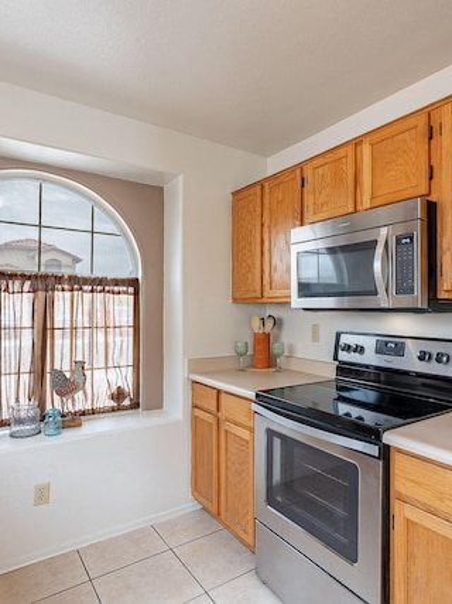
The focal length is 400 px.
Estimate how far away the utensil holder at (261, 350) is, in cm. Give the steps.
Endpoints: (262, 332), (261, 369)
Physical span ≈ 26.2 cm
Span in the image = √((262 - 261)² + (369 - 332)²) = 37 px
Distance = focal length · physical span / span in the image = 400 · 26.2 / 37 = 283.2 cm
